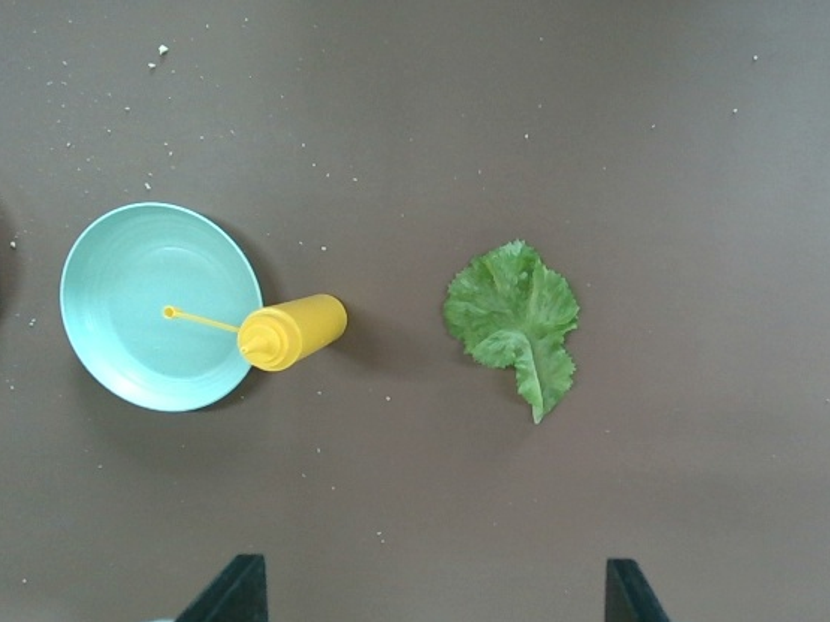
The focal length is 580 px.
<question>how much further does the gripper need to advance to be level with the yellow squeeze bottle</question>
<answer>10.3 in.</answer>
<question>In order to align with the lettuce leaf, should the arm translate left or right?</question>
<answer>Right.</answer>
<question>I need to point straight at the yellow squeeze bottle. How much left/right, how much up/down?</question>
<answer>Left: 5.1 in, then up: 1.9 in.</answer>
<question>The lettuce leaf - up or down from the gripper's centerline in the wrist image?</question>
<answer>Up.</answer>
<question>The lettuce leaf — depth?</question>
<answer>21.4 in.</answer>
